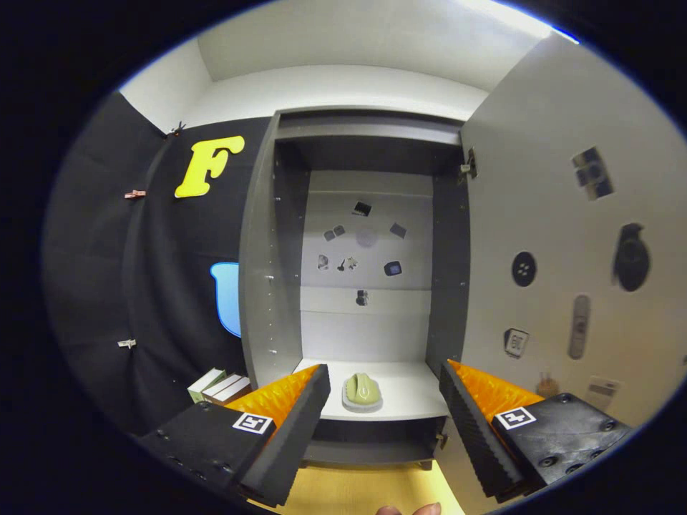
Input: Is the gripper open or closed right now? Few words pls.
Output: It's open
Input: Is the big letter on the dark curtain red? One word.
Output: No
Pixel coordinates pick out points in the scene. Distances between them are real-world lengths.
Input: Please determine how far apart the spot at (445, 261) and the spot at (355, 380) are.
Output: 34.4 cm
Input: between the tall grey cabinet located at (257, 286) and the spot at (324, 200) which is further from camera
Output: the spot at (324, 200)
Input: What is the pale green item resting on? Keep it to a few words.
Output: The cabinet's white shelf
